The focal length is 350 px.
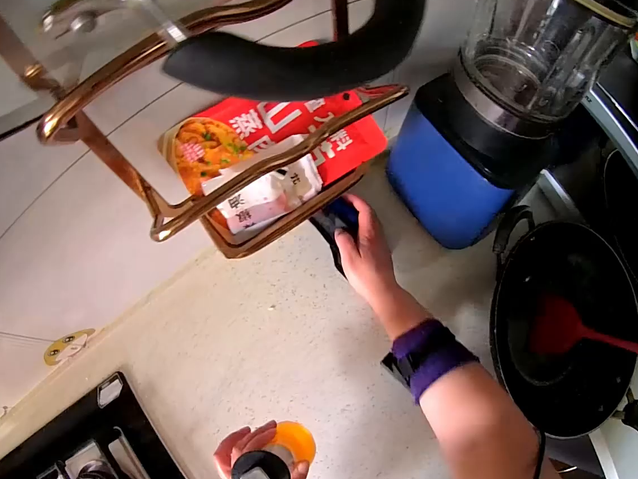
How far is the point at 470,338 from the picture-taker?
468 mm

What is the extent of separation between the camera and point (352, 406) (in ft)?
1.490

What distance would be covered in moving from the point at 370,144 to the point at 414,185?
0.566 ft

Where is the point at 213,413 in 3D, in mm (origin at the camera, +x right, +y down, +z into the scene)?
(-157, 260, 456)

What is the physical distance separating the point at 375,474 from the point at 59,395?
0.564 metres

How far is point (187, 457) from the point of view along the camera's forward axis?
0.432m

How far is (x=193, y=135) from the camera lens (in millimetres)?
285

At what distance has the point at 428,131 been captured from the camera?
39.2cm

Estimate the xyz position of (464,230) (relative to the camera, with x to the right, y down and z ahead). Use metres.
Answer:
(0.206, -0.017, 0.460)

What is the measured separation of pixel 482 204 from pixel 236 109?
0.988 feet

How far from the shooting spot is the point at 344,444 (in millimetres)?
438

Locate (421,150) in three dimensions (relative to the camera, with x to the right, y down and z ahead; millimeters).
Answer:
(131, -114, 419)

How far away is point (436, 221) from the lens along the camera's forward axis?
1.617 ft

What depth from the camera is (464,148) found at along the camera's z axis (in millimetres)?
365

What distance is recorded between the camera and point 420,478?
1.382ft
